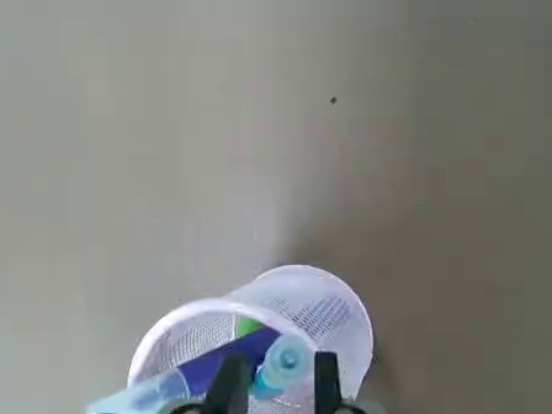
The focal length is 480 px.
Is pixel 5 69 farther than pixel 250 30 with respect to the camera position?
Yes

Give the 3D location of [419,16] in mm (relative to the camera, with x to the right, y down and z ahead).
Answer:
(72, -96, 238)

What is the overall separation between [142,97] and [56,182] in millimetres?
83

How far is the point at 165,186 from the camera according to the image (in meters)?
0.291

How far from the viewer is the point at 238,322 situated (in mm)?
214

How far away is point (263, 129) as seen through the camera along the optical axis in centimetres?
26.9

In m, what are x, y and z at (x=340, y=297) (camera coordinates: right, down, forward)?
(0.033, 0.045, 0.237)

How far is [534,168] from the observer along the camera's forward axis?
0.225 m

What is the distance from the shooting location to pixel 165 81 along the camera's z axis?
11.26 inches

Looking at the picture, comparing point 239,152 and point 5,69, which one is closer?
point 239,152

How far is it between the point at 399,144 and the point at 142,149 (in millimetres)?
152

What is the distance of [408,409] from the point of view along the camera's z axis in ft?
0.826

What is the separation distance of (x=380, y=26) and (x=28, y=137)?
0.231m

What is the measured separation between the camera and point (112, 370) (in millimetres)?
313

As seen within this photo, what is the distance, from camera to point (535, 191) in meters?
0.225

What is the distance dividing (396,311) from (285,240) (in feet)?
0.235

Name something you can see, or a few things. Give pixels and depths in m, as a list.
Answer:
- blue pen (276, 362): 0.173 m

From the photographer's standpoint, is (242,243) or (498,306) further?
(242,243)
